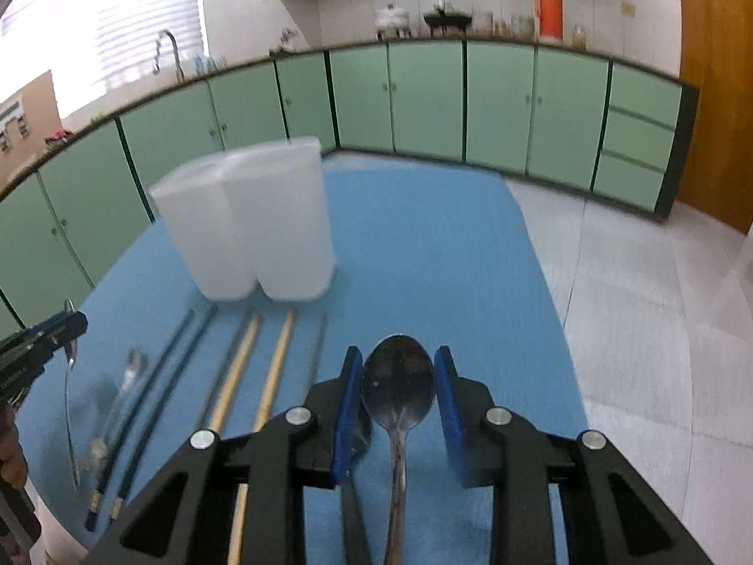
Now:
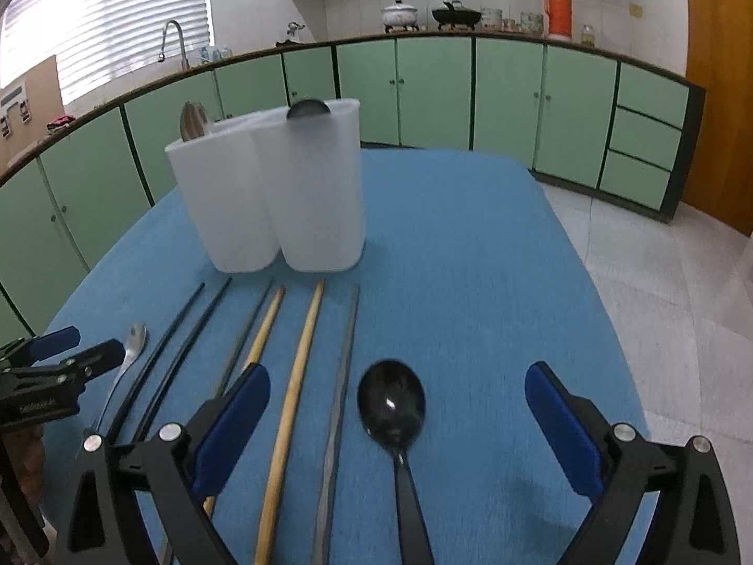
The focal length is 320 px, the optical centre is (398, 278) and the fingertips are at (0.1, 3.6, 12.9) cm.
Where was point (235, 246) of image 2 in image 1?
[218, 276]
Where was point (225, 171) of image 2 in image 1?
[206, 212]
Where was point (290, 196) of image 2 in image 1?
[263, 235]
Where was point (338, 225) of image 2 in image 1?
[307, 259]
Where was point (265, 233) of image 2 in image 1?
[243, 266]
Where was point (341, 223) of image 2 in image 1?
[309, 257]
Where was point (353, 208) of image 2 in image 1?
[320, 244]
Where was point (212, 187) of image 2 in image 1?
[196, 226]
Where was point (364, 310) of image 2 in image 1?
[329, 336]
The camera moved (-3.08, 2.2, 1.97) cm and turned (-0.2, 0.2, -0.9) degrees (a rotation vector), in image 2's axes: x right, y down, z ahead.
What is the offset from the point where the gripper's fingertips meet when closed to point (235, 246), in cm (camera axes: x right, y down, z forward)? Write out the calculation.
In image 1: (218, 276)
Lens distortion: too large to triangulate
Depth ≈ 23.7 cm
Right of the camera ≈ -13.3 cm
Down from the camera ≈ -2.7 cm
From the fingertips = (right, down, depth) - fingertips = (-13.3, -2.7, 23.7) - (0.1, 3.6, 12.9) = (-13.4, -6.3, 10.8) cm
Would closing now pinch that exact spot? no
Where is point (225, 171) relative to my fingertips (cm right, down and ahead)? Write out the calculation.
In image 1: (206, 212)
Lens distortion: too large to triangulate
Depth ≈ 19.3 cm
Right of the camera ≈ -12.2 cm
Down from the camera ≈ -7.6 cm
From the fingertips = (right, down, depth) - fingertips = (-12.2, -7.6, 19.3) - (0.1, 3.6, 12.9) = (-12.3, -11.2, 6.4) cm
Would closing now pinch that exact spot? no
